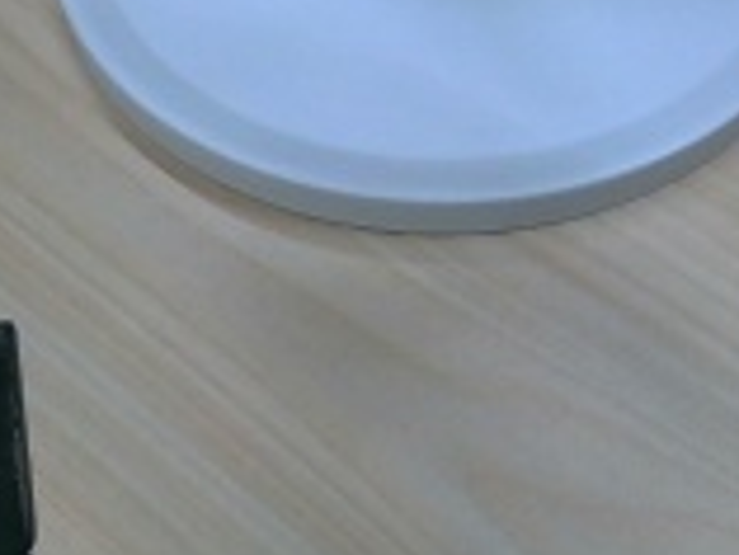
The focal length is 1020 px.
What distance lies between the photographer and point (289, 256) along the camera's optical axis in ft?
0.763

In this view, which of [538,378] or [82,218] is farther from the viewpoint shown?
[82,218]

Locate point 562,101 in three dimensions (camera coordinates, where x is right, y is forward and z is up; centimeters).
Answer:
(4.4, 23.7, 4.0)

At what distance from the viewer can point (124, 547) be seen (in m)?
0.202

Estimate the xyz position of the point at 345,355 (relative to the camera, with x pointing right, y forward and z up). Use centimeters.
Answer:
(-0.5, 22.1, -1.7)

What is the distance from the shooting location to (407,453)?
0.209m

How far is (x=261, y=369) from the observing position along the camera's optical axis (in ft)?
0.720

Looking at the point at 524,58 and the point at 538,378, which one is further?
the point at 524,58

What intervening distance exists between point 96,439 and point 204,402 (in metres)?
0.024

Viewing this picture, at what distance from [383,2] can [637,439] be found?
0.400ft

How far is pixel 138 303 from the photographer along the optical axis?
8.98 inches

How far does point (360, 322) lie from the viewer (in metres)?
0.224

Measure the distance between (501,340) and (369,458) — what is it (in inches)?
1.53

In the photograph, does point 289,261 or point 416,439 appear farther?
point 289,261

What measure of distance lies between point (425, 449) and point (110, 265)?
84 millimetres

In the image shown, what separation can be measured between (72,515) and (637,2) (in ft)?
0.576

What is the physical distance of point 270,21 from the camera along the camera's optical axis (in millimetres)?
253

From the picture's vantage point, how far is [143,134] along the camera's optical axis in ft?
0.820

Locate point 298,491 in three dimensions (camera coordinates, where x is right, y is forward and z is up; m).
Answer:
(-0.014, 0.206, -0.044)

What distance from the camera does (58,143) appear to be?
0.250 metres

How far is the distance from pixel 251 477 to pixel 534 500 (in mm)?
57
